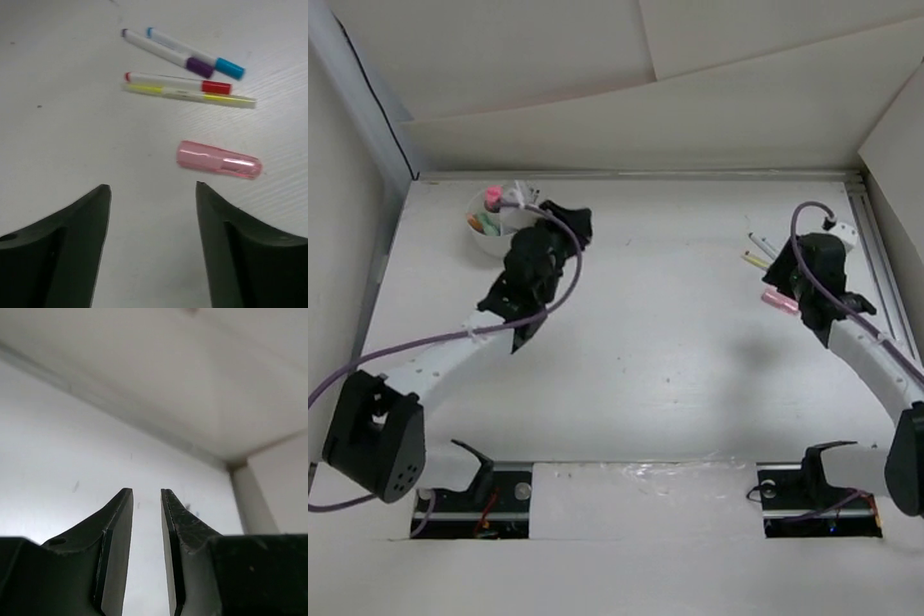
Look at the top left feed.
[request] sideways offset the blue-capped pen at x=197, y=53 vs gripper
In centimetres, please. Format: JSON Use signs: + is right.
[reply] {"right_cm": 4.5}
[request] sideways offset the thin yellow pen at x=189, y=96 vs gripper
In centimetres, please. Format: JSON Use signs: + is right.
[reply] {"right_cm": 3.6}
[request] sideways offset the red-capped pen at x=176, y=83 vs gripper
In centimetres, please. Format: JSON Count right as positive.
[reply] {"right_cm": 2.3}
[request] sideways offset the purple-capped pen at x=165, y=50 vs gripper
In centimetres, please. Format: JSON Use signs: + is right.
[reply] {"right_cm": 1.0}
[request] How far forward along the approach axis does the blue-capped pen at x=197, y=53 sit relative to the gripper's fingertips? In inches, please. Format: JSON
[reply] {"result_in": 7.0}
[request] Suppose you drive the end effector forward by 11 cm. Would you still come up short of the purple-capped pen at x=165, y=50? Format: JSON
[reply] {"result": true}
